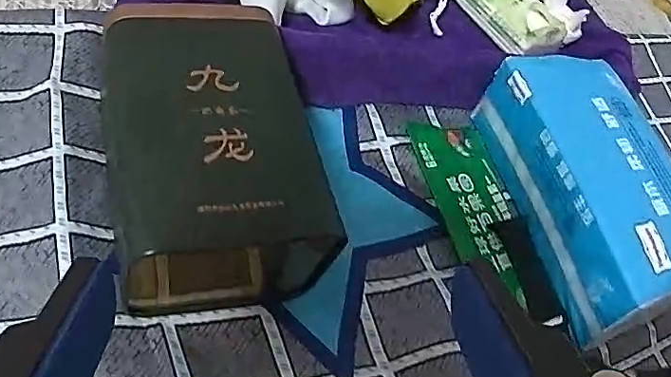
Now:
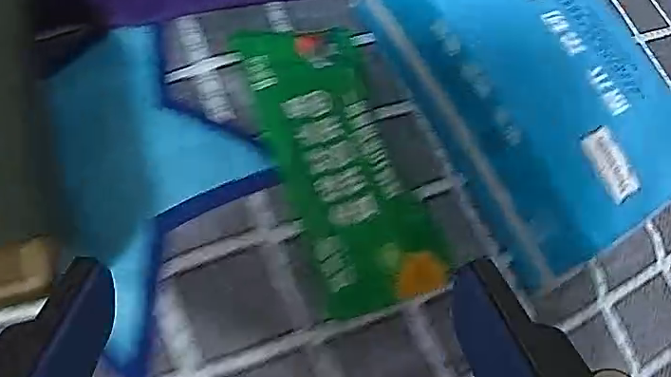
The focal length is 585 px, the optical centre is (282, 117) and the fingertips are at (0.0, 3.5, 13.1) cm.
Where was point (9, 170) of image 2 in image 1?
[301, 187]
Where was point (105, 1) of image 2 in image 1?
[307, 81]
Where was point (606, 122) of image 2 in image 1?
[653, 219]
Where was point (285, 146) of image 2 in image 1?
[451, 210]
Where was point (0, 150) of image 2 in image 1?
[293, 172]
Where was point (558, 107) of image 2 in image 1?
[620, 203]
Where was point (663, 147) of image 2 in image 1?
out of view
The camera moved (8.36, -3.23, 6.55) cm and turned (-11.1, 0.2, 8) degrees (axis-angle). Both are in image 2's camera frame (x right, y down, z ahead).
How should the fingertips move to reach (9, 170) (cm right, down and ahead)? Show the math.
Same point in image 1: (301, 187)
Lens distortion: too large to triangulate
Depth by eye ~ 14.9 cm
Right of the camera ~ -7.6 cm
Down from the camera ~ 1.5 cm
Offset = (right, down, depth) - fingertips = (-7.6, 1.5, 14.9) - (0.0, 3.5, 13.1) = (-7.6, -2.0, 1.8) cm
Would the fingertips close on that exact spot? no
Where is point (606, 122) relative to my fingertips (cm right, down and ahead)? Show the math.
Same point in image 1: (653, 219)
Lens distortion: too large to triangulate
Depth by eye ~ 19.0 cm
Right of the camera ~ 11.8 cm
Down from the camera ~ 0.2 cm
Offset = (right, down, depth) - fingertips = (11.8, 0.2, 19.0) - (0.0, 3.5, 13.1) = (11.8, -3.3, 5.9) cm
Would the fingertips close on that exact spot? no
